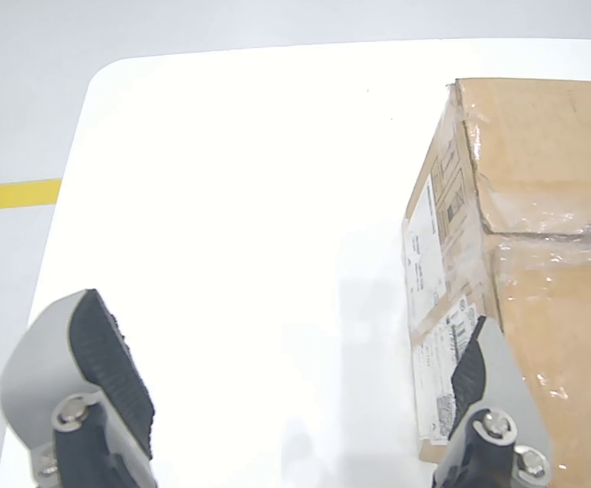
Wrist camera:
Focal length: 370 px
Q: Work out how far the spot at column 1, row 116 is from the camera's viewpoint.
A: 134.7 centimeters
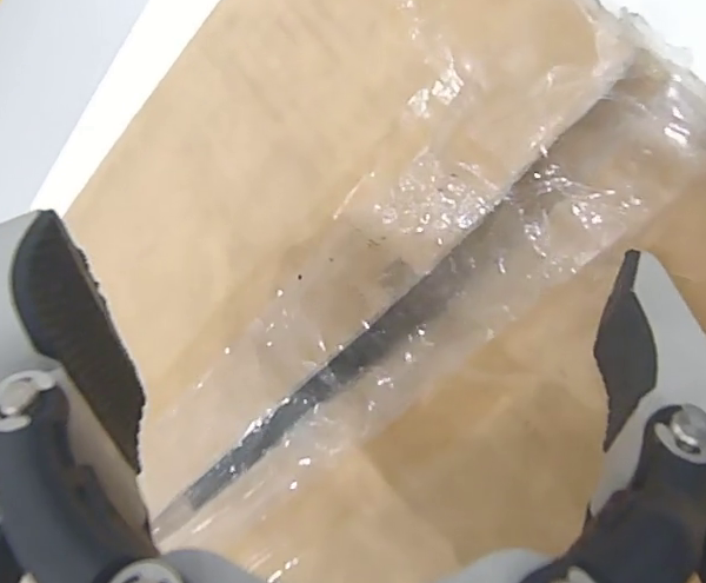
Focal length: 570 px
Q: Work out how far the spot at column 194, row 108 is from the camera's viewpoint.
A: 18.2 centimeters
